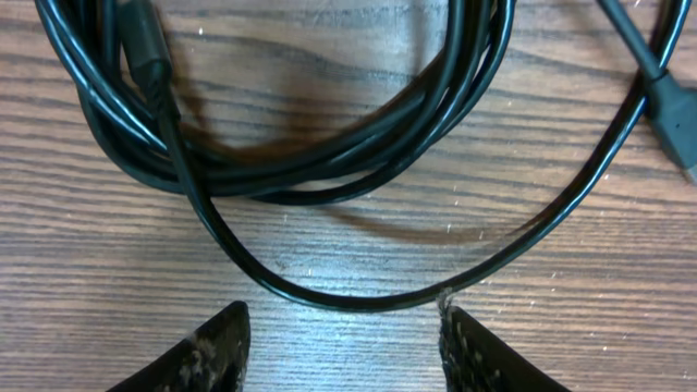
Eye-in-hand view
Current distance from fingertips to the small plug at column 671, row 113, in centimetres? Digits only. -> 12.2
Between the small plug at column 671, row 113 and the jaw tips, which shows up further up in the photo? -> the small plug at column 671, row 113
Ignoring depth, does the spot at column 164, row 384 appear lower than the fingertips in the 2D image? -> yes
